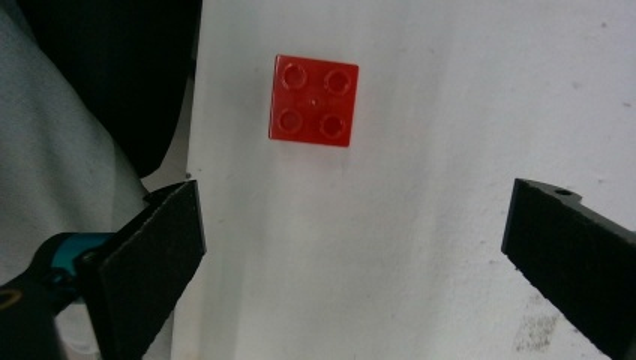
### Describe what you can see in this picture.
A red toy brick with four round studs lies on a scuffed white surface between two dark gripper fingers, with grey and black fabric at the left edge.

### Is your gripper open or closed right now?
Open

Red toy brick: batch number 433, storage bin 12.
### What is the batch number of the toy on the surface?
433

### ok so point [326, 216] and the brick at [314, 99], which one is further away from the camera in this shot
Point [326, 216].

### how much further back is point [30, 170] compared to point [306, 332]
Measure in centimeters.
Approx. 3.0 centimetres.

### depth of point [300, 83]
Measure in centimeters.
Approx. 11.5 centimetres.

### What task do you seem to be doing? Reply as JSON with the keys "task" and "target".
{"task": "probably approaching to pick up an object", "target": "red toy brick"}

